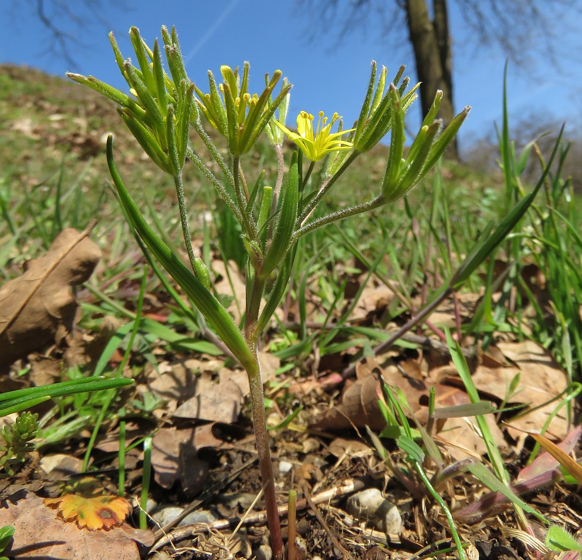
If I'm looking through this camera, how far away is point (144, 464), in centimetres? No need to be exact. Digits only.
15

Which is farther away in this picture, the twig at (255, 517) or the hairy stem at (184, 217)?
twig

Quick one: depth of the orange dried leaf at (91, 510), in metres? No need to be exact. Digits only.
0.13

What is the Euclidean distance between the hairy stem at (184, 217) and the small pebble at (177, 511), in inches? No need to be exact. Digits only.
3

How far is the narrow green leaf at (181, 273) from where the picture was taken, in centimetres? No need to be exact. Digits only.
11

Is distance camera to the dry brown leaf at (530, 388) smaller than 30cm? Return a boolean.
True

